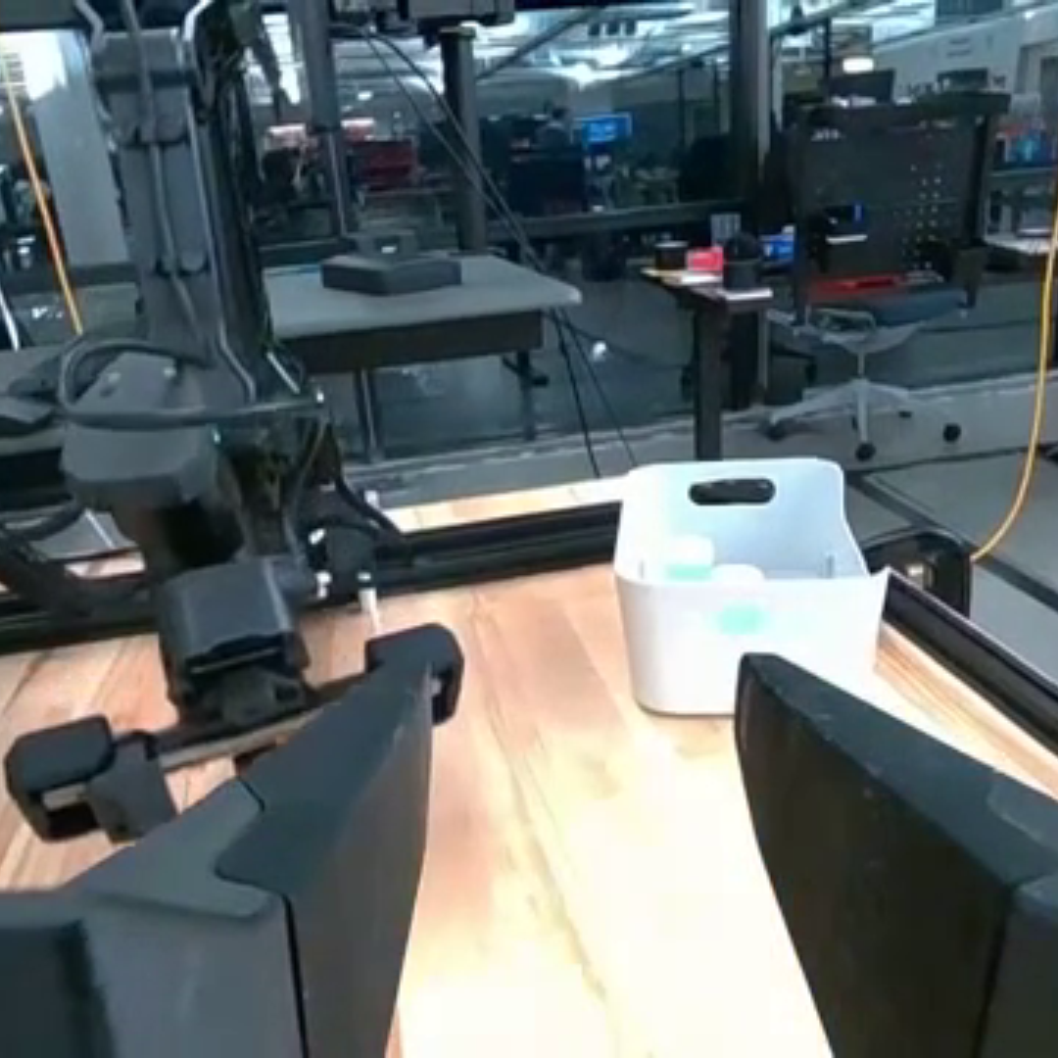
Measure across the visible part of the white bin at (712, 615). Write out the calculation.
Real size ≈ 13.1 cm
Edges: (619, 592), (886, 579)
Size in the image = √((886 − 619)² + (592 − 579)²) = 267 px
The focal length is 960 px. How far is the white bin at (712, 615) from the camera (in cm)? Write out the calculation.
Depth = focal length × real size ÷ size in the image = 960 × 13.1 ÷ 267 = 47.1 cm
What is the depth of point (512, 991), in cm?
35.1
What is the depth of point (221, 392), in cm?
39.5
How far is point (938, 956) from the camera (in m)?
0.07
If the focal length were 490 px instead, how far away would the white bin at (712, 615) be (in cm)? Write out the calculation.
Depth = focal length × real size ÷ size in the image = 490 × 13.1 ÷ 267 = 24.0 cm
